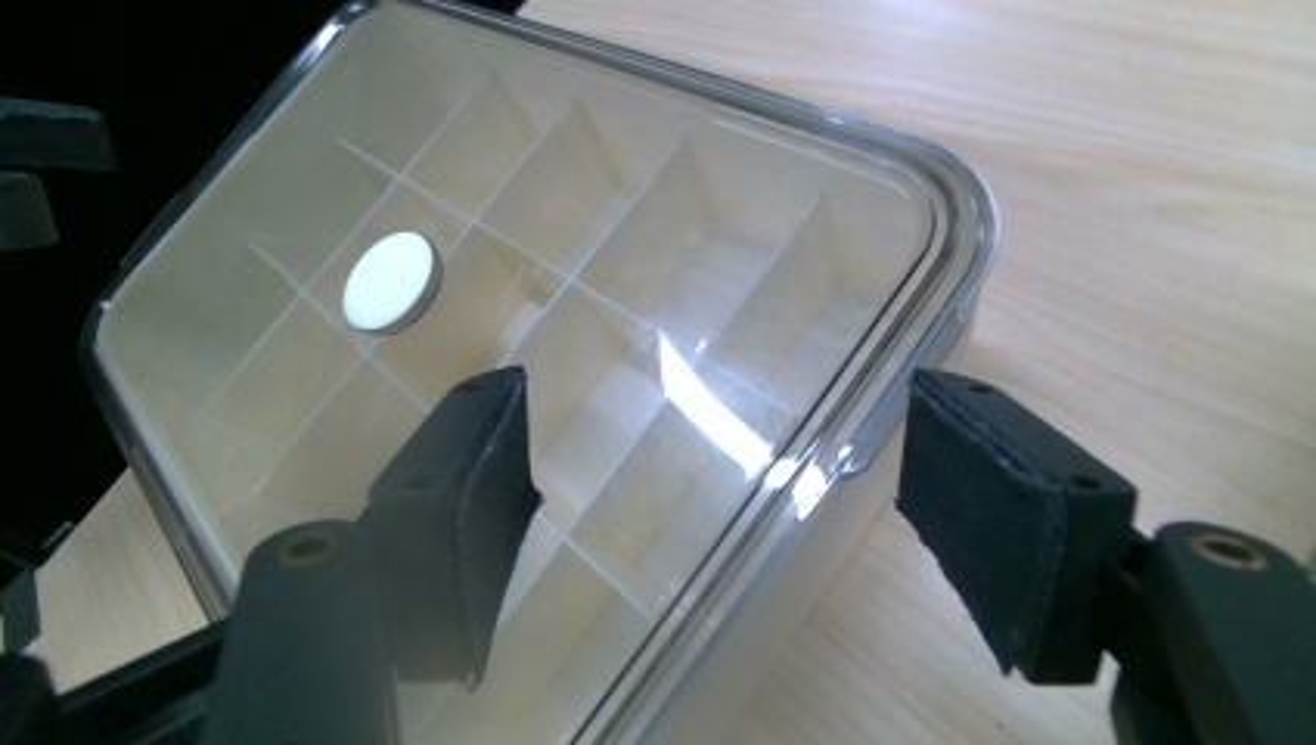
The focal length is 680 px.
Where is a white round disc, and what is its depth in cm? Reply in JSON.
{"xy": [395, 274], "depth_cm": 20.9}
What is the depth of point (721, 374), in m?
0.190
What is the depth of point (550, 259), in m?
0.286
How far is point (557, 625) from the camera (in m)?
0.202
